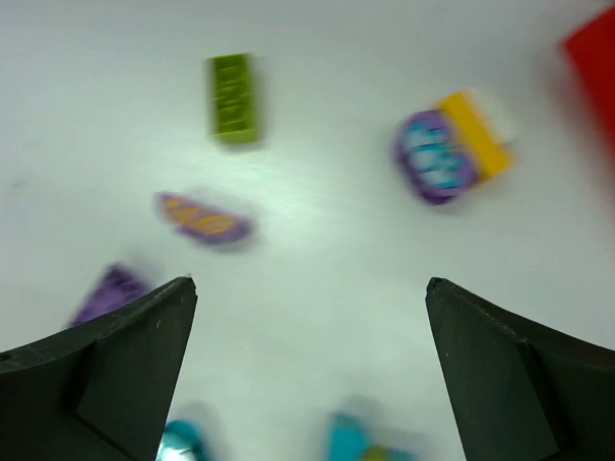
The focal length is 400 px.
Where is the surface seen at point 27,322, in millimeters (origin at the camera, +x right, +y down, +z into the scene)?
(-210, 69, 297)

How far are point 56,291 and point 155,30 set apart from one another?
0.22 meters

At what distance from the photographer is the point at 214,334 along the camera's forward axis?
0.29 m

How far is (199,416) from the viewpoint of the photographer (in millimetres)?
280

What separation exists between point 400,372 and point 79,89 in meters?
0.33

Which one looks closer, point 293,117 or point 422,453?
point 422,453

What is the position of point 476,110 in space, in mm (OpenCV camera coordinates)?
(115, -82, 271)

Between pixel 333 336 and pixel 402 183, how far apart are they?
12.3cm

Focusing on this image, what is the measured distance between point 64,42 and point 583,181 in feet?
1.41

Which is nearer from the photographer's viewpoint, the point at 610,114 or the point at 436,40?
the point at 610,114

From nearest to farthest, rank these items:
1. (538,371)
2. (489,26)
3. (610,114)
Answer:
(538,371) < (610,114) < (489,26)

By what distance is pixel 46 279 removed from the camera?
0.30 meters

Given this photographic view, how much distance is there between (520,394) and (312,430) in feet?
0.73

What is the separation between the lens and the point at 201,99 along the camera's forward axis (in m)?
0.32

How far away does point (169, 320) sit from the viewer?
12.6 cm

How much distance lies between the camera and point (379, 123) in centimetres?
30.7

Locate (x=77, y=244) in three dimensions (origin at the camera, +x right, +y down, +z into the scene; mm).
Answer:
(-176, 11, 305)

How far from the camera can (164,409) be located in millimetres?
121

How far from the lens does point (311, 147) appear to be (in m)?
0.31

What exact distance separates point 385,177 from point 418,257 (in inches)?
2.52

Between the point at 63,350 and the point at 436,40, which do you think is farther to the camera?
the point at 436,40

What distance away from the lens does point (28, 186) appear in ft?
1.03

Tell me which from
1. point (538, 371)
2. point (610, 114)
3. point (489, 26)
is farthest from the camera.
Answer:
point (489, 26)
